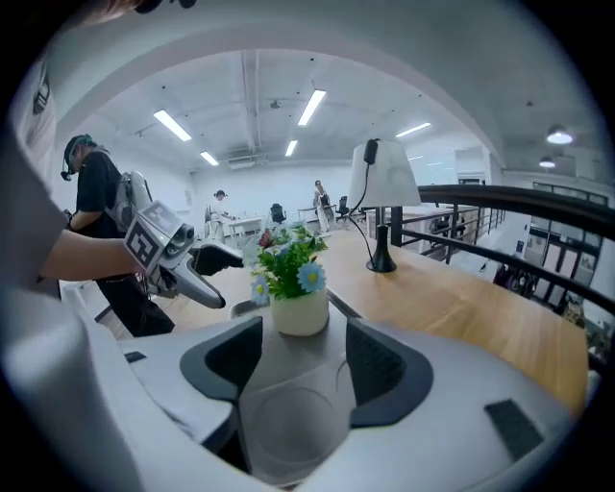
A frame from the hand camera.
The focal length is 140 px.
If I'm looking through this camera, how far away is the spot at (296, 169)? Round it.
5.3 m.
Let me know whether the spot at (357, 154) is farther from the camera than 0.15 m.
Yes.
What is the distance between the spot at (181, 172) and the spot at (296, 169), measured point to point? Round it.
4.3 m.
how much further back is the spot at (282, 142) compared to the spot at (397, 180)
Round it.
4.1 m.
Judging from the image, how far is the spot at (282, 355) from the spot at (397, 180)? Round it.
0.4 m.
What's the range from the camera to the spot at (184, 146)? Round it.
2.9 m.
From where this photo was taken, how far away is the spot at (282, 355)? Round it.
0.2 m.
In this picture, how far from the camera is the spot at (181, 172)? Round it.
3.9 m.
